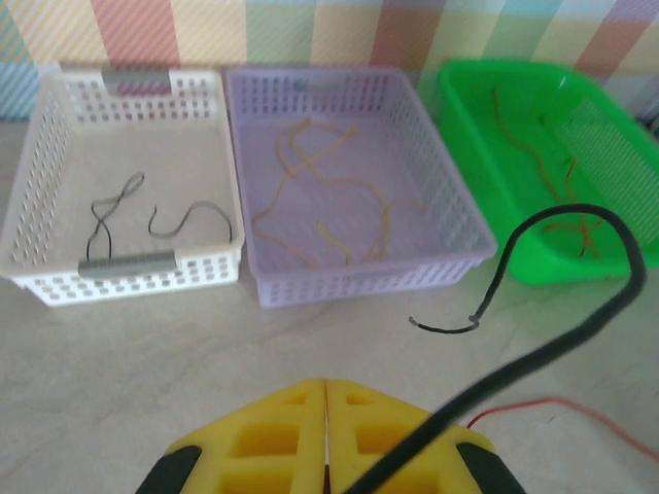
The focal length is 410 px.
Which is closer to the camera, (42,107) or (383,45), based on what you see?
(42,107)

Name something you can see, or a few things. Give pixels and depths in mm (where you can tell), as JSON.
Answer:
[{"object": "green basket", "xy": [463, 103]}, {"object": "purple basket", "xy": [453, 185], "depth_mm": 475}, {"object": "white basket", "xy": [31, 175], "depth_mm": 405}]

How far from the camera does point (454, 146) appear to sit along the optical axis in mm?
547

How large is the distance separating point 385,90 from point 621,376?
47.6 cm

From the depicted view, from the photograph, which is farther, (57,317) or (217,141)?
(217,141)

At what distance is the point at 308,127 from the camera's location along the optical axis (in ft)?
2.012

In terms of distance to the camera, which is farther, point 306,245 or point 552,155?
point 552,155

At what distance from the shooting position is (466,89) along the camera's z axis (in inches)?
24.36

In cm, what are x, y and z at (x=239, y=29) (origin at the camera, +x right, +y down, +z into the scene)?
(-10.8, -28.0, 51.3)

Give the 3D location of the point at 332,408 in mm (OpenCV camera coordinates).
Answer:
(2, 30, 76)

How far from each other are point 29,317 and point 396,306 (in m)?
0.378

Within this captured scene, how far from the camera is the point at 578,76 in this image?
621 millimetres

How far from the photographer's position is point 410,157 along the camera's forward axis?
578 millimetres

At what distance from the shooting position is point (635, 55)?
659 millimetres

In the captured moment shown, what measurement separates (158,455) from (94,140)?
40.9 centimetres

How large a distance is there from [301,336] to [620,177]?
502 mm

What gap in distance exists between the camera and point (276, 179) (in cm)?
54.1

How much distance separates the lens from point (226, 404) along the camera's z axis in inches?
14.61
